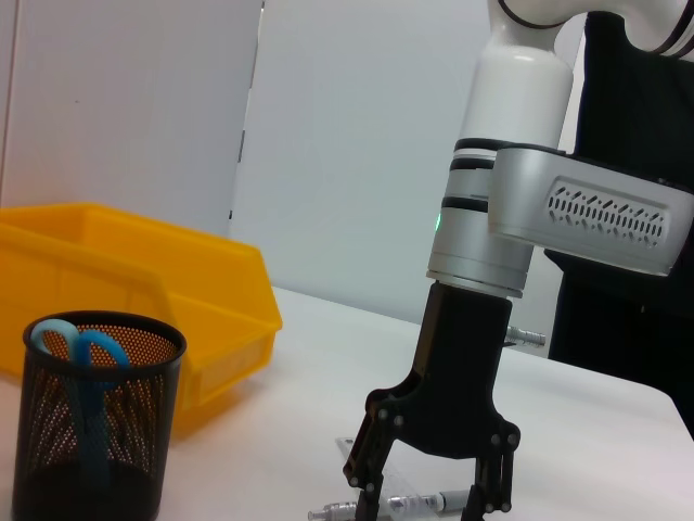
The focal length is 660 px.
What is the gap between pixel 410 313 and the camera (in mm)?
875

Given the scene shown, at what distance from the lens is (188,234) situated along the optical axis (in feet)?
1.869

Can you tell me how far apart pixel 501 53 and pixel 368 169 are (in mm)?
510

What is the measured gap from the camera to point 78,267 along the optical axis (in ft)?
1.513

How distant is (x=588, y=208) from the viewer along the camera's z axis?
0.307m

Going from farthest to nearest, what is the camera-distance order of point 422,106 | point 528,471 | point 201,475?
point 422,106 → point 528,471 → point 201,475

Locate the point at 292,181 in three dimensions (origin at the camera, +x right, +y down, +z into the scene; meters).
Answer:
(-0.063, -0.108, 0.878)

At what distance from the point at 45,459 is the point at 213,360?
0.493 feet

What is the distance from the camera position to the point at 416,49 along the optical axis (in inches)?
32.18

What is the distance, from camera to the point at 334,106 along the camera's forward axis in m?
0.850

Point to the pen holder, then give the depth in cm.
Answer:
[93, 433], 32.7 cm

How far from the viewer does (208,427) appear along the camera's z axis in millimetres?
491

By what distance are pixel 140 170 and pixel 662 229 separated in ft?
1.743

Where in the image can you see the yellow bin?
(163,282)

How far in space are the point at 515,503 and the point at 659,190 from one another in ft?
0.844

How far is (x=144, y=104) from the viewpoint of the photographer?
67.7 centimetres

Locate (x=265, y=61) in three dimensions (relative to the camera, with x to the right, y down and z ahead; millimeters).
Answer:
(-96, -262, 861)

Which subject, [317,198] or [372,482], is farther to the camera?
[317,198]

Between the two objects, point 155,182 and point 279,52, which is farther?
point 279,52
